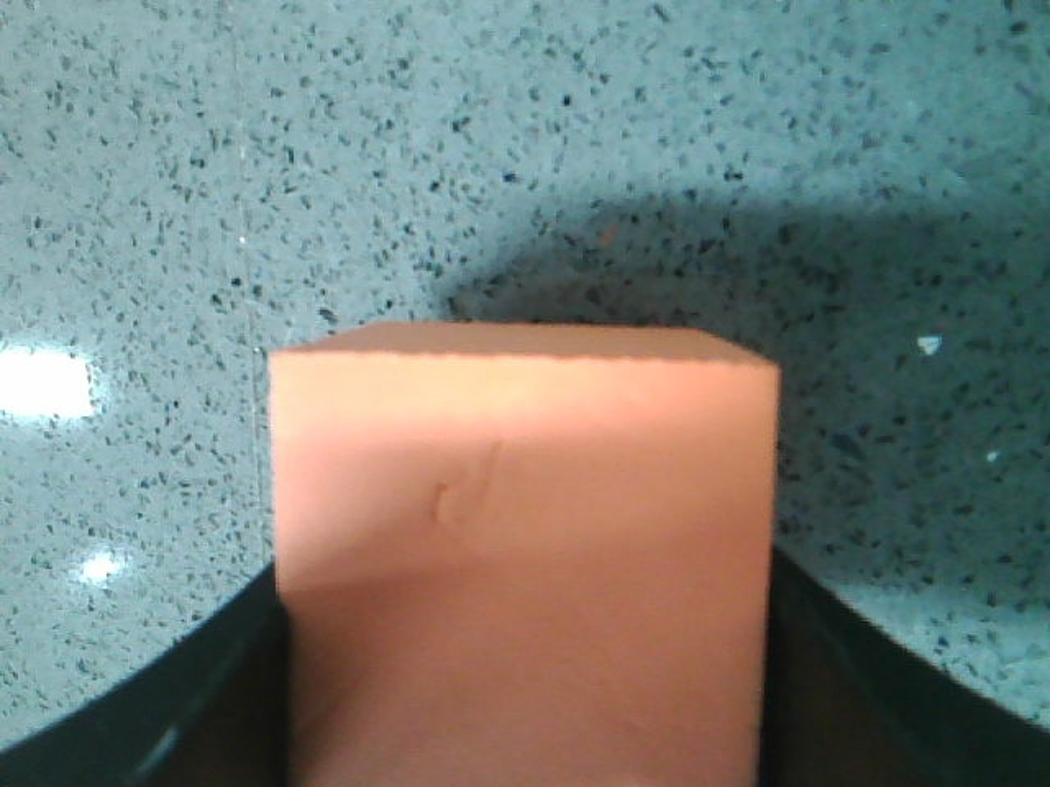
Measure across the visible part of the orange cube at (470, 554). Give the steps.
Real span ≈ 5.8 cm
Endpoints: (276, 554), (770, 554)
Span in the image = 770 - 276 = 494 px
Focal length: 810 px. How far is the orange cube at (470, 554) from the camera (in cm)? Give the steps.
Depth = focal length * real span / span in the image = 810 * 5.8 / 494 = 9.5 cm
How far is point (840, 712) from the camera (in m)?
0.075
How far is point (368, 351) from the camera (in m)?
0.097
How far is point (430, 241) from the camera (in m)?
0.161
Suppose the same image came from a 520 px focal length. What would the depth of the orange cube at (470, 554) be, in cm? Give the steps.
Depth = focal length * real span / span in the image = 520 * 5.8 / 494 = 6.1 cm
